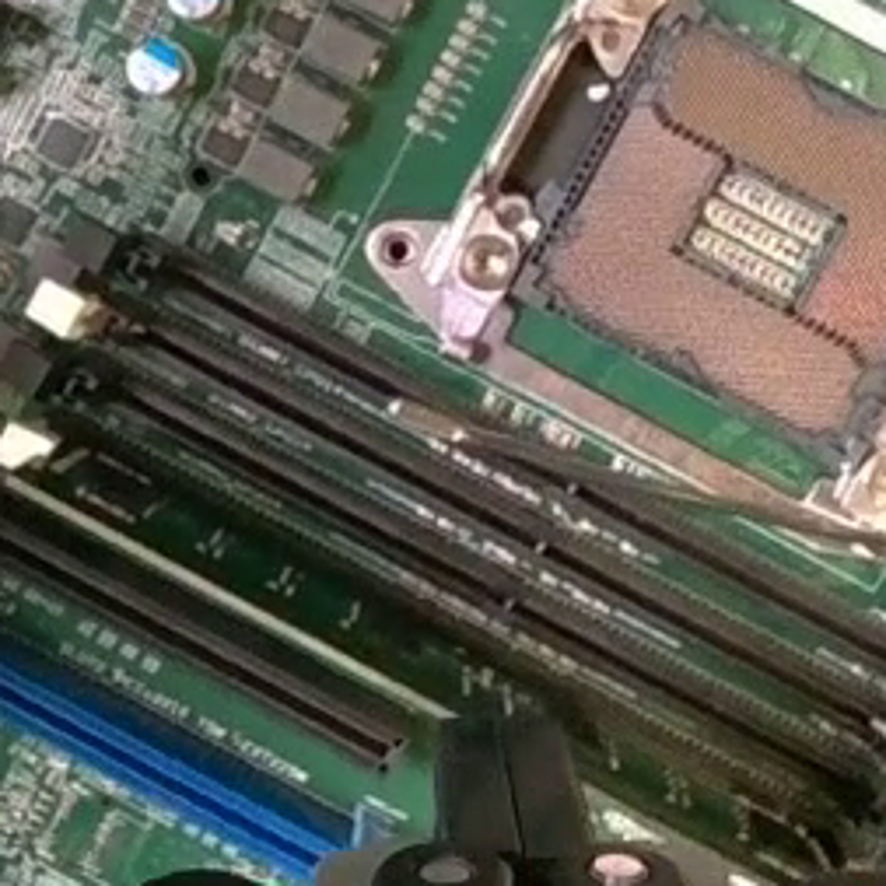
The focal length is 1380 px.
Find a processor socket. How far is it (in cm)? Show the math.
Location: (768, 236)
Edges: (688, 379), (837, 94)
Size in pixels = sqrt((837 - 688)^2 + (379 - 94)^2) = 322 px
Physical size ≈ 4.9 cm
Distance = focal length * physical size / size in pixels = 1380 * 4.9 / 322 = 21.0 cm
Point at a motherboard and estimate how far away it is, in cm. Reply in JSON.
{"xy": [863, 320], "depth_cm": 21.0}
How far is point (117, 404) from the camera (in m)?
0.212
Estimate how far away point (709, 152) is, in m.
0.209
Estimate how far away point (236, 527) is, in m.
0.206
